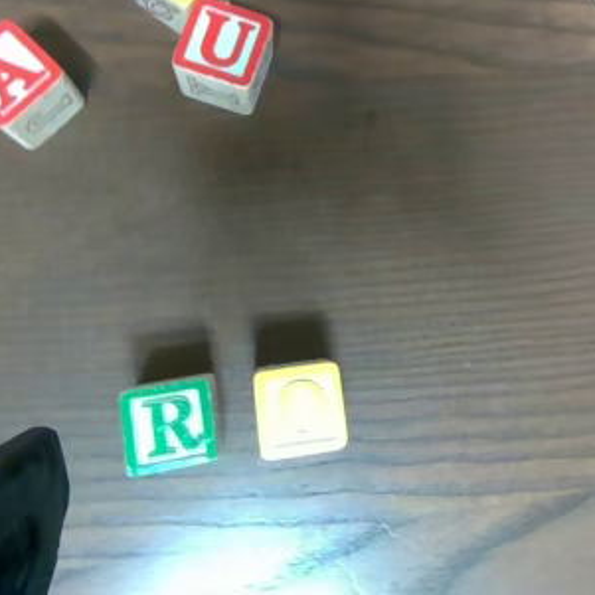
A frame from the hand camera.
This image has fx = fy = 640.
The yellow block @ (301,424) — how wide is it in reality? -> 0.030 m
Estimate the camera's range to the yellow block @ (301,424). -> 0.220 m
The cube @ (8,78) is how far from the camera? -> 0.224 m
